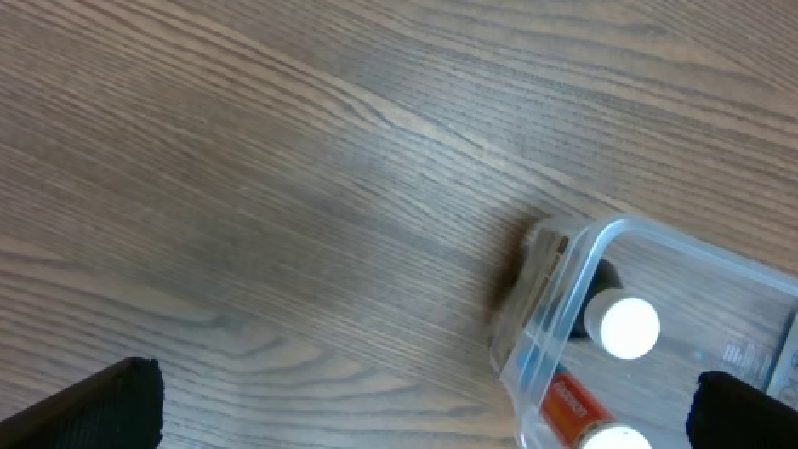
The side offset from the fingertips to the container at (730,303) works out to 0.220 metres right.
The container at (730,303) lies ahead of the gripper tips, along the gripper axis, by 0.250 metres.
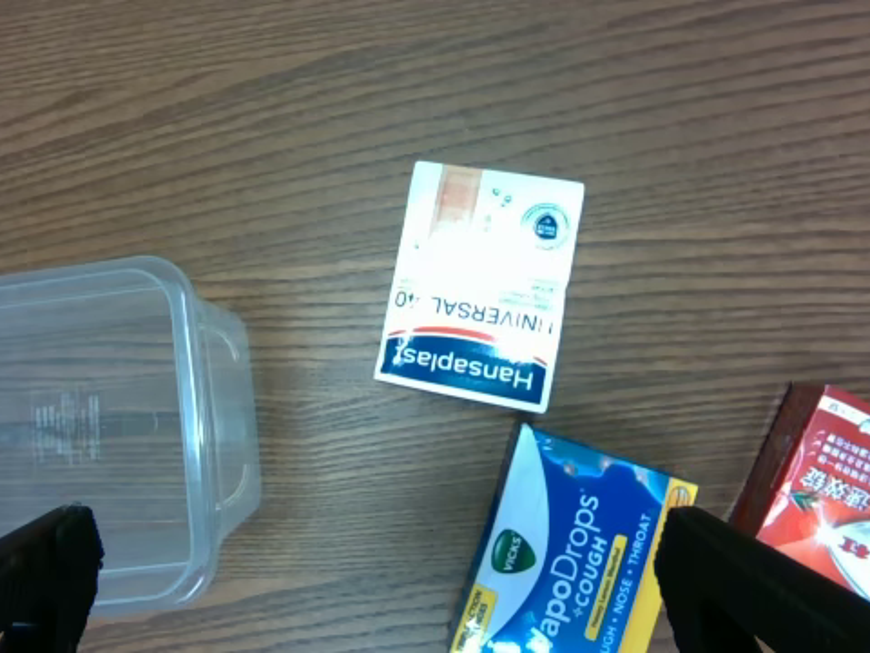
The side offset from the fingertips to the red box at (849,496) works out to 0.204 metres right.
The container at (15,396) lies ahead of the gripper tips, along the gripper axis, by 0.216 metres.
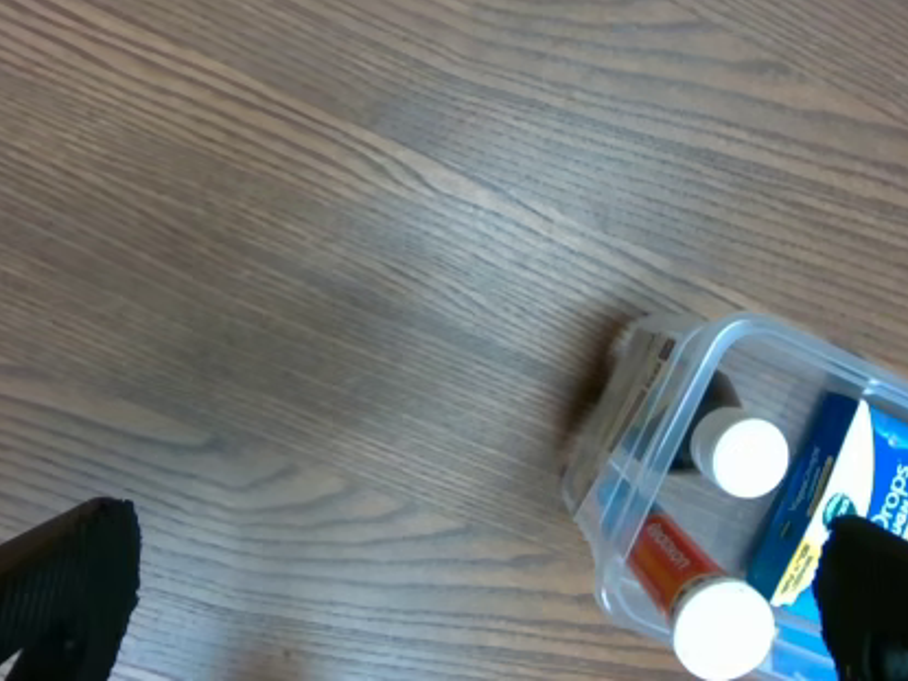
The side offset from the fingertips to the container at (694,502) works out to 0.117 metres right.
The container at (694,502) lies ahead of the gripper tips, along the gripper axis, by 0.221 metres.
